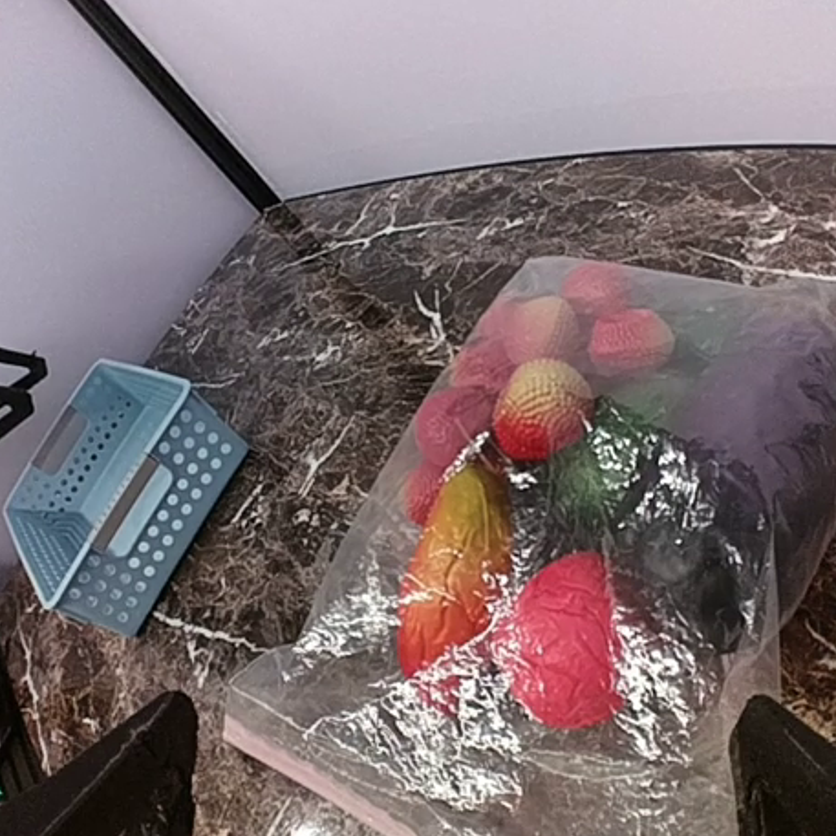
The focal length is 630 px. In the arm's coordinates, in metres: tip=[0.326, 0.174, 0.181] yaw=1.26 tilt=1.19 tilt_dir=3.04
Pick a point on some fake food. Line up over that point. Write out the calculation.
Fake food: pixel (562, 641)
Where the gripper would land: (664, 793)
Gap right in the picture ≈ -0.022 m
Gap up in the picture ≈ 0.057 m
Picture right, in the arm's axes = (cos(yaw), sin(yaw)) = (cos(1.26), sin(1.26)) = (0.306, 0.952)
Picture up, in the arm's axes = (-sin(yaw), cos(yaw)) = (-0.952, 0.306)
Move = gap right × picture right + gap up × picture up = -0.022 × (0.306, 0.952) + 0.057 × (-0.952, 0.306) = (-0.061, -0.004) m
Goal = tip + move = (0.326, 0.174) + (-0.061, -0.004) = (0.265, 0.170) m
Distance to move = √((-0.061)² + (-0.004)²) = 0.061 m
Lined up before the move (within 0.02 m)? 0.061 ≥ 0.02, so no
